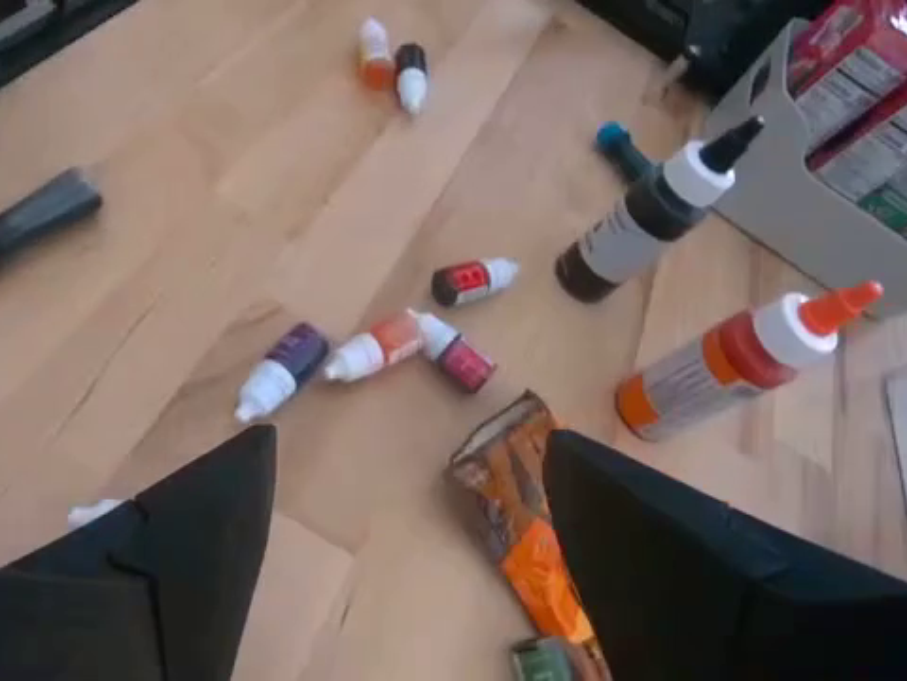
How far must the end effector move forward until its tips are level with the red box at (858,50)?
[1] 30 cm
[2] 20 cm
1
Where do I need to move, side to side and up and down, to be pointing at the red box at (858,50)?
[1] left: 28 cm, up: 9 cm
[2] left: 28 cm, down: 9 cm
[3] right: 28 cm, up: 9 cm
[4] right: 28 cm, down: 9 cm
3
